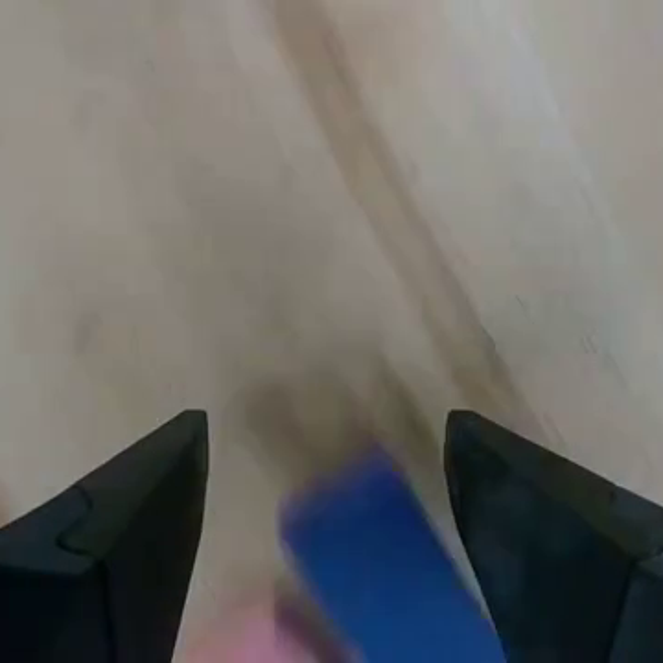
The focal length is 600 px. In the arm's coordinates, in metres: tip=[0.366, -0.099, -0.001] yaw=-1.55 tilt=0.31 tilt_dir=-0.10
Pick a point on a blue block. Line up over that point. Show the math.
Blue block: pixel (376, 564)
Going straight down, the gripper lands at: (327, 430)
Gap right in the image ≈ 0.009 m
Gap up in the image ≈ -0.027 m
Image right, in the arm's axes = (cos(yaw), sin(yaw)) = (cos(-1.55), sin(-1.55)) = (0.021, -1.000)
Image up, in the arm's axes = (-sin(yaw), cos(yaw)) = (1.000, 0.021)
Move = gap right · image right + gap up · image up = 0.009 · (0.021, -1.000) + (-0.027) · (1.000, 0.021) = (-0.027, -0.010) m
Goal = tip + move = (0.366, -0.099) + (-0.027, -0.010) = (0.339, -0.109) m
Length of the move = √((-0.027)² + (-0.010)²) = 0.029 m
Lined up before the move (within 0.02 m)? 0.029 ≥ 0.02, so no
